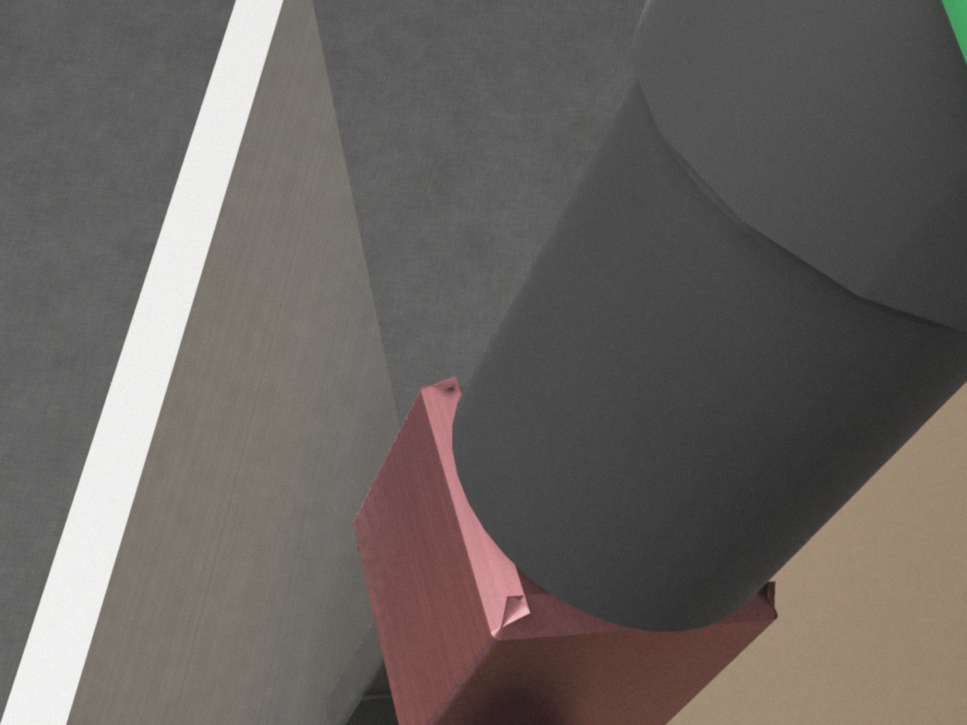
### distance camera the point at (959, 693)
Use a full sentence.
The depth of the point at (959, 693) is 0.630m.

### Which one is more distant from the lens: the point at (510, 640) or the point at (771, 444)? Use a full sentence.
Of the point at (510, 640) and the point at (771, 444), the camera is farther from the point at (510, 640).

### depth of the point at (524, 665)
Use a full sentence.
The point at (524, 665) is at a depth of 0.188m.

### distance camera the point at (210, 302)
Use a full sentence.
The depth at the point at (210, 302) is 0.463m.

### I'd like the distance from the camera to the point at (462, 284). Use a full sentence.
The distance between the lens and the point at (462, 284) is 1.676m.

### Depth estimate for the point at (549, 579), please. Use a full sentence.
The distance between the lens and the point at (549, 579) is 0.176m.

